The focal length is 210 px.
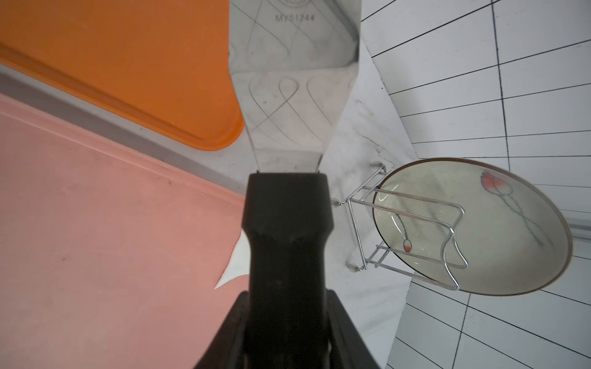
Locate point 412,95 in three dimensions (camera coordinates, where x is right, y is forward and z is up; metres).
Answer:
(0.224, 0.373, 0.149)

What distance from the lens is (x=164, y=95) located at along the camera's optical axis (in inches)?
6.43

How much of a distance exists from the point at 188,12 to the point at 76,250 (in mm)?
186

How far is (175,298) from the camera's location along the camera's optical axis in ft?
0.585

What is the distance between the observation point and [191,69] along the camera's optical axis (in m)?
0.174

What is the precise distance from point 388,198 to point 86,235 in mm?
311

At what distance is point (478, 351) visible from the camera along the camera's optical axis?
435 millimetres

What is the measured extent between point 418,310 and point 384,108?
1.581ft

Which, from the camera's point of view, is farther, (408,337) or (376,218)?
(408,337)

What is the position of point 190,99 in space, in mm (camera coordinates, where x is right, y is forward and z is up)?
(-83, 175, 67)

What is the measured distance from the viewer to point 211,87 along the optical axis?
0.606 ft

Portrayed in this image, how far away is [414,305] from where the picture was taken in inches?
21.08

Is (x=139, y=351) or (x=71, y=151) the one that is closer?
(x=71, y=151)

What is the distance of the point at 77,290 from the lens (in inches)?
5.53

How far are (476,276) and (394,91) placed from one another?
296 mm

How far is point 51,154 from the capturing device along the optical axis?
0.130 metres

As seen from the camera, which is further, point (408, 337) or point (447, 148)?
point (408, 337)

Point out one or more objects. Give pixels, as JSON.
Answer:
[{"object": "steel spatula", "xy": [291, 105]}, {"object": "glass plate", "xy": [473, 224]}]
